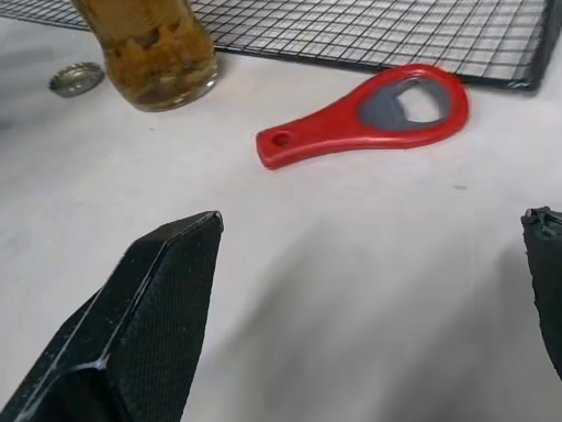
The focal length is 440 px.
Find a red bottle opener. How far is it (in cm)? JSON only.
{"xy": [367, 119], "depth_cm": 18.6}
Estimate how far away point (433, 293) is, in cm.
13.2
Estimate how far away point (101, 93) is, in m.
0.263
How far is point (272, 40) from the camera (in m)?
0.267
